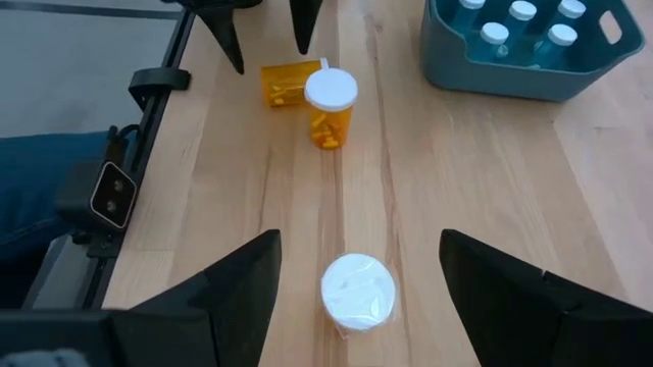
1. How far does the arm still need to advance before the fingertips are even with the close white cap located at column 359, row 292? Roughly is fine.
7 cm
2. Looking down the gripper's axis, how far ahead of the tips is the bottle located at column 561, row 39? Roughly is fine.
27 cm
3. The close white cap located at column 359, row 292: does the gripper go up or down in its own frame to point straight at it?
down
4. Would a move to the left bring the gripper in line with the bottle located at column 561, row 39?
no
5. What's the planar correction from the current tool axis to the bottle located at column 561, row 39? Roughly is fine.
23 cm right and 8 cm up
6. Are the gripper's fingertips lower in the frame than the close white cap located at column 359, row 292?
no
